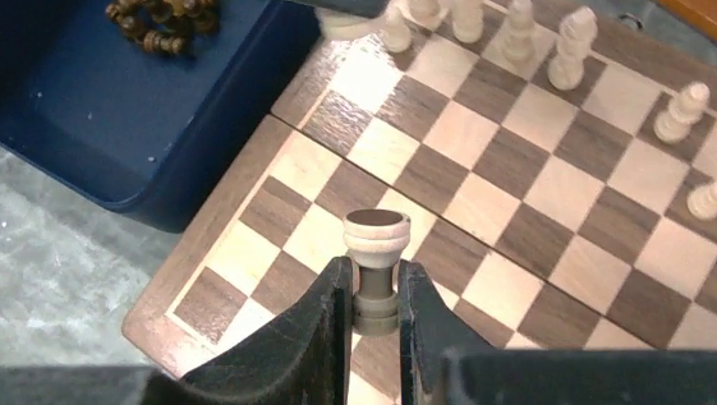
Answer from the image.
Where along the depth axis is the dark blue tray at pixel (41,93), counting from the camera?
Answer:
Depth: 38.8 centimeters.
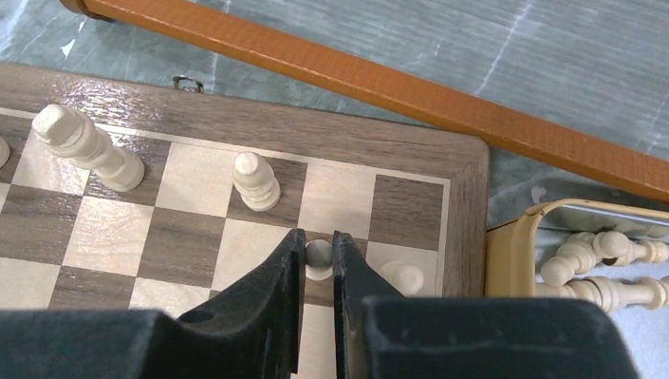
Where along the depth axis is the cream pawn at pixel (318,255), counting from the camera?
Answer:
Depth: 14.6 centimeters.
